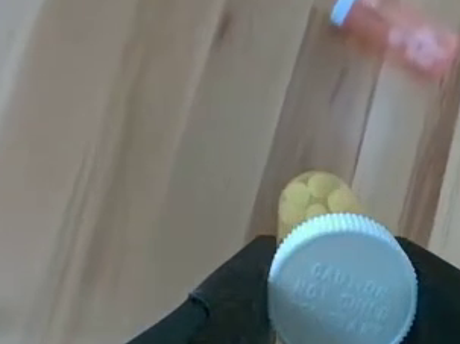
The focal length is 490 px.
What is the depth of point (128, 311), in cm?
23.2
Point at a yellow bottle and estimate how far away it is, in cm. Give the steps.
Position in the image: (340, 287)
Edge pixels: (269, 270), (413, 270)
Size in pixels = 413 - 269 = 144 px
Real size ~ 2.4 cm
Depth = focal length * real size / size in pixels = 490 * 2.4 / 144 = 8.2 cm
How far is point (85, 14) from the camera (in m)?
0.25
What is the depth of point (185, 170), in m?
0.24
